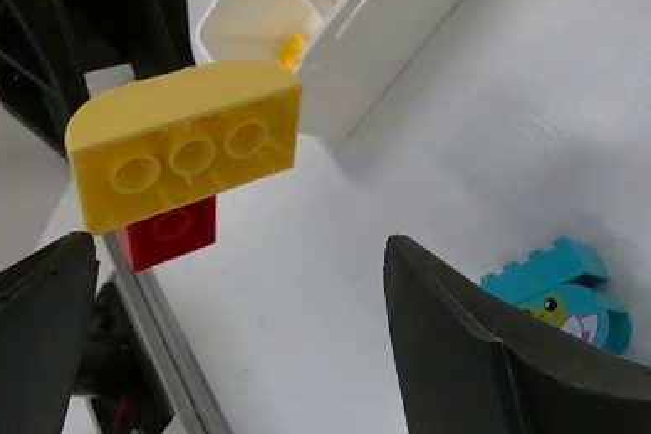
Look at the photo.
Going from the bottom of the image toward the top, which do you get to later: the yellow brick at (x=168, y=141) or the red lego at (x=183, y=230)?
(a) the red lego (b) the yellow brick
=> (b)
Looking at this photo's reflection in a mirror, which side of the picture is the yellow brick at (x=168, y=141) on, right or left?
(a) right (b) left
=> (a)
